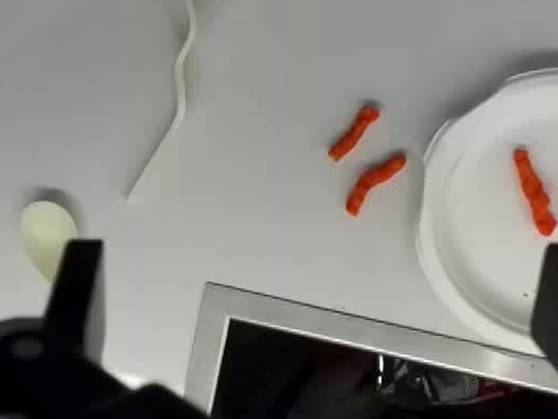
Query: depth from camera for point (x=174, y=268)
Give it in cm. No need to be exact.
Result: About 47 cm.
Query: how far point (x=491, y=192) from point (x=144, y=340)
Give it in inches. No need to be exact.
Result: About 8 in.
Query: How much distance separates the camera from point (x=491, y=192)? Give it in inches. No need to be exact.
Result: About 18 in.
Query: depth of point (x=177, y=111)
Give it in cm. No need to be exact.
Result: About 46 cm.
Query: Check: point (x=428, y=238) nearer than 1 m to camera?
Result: Yes.
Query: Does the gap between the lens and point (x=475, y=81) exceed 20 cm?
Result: Yes.
